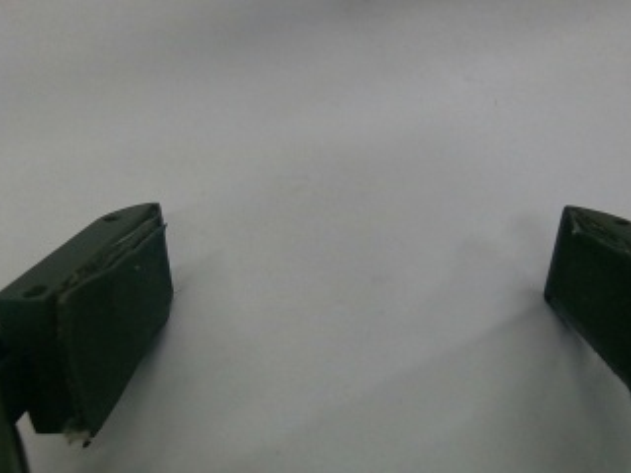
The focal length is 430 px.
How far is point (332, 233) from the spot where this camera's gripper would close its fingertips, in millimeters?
12

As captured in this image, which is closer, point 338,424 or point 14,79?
point 338,424

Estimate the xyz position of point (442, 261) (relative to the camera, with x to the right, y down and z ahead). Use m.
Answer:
(0.032, 0.006, 0.105)

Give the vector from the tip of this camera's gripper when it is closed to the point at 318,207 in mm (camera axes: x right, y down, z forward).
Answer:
(-13, -14, 2)

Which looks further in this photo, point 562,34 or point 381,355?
point 562,34

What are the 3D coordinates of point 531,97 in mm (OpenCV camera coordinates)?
(72, -46, 139)

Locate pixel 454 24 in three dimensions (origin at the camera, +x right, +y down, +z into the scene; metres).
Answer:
(0.054, -0.082, 0.161)

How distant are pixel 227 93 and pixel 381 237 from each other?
0.072m

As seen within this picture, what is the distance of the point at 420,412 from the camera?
8.6 centimetres

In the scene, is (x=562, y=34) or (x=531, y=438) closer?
(x=531, y=438)

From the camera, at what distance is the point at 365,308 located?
9.9cm

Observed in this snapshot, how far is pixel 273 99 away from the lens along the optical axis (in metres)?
0.138

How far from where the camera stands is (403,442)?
0.083 m

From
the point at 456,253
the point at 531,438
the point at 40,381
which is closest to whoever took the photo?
the point at 40,381

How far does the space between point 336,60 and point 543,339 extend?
4.34 inches

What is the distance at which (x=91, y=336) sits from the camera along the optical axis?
66 millimetres

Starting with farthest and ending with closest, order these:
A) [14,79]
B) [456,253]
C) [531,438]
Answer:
1. [14,79]
2. [456,253]
3. [531,438]

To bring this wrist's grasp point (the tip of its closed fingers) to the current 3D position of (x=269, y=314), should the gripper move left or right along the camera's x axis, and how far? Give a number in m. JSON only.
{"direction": "left", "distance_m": 0.025}

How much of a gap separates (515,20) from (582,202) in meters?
0.089

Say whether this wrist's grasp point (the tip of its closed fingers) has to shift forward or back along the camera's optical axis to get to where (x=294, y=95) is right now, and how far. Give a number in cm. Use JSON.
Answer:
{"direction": "forward", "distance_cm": 2.7}

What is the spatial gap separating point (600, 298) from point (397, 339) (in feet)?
0.132

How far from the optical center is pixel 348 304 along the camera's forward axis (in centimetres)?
9.9

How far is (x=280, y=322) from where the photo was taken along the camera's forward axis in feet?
0.320

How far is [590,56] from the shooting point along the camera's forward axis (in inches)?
5.98

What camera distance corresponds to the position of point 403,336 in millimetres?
95

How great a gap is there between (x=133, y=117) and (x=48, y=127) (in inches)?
0.99

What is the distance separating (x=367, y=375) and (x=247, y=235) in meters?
0.046
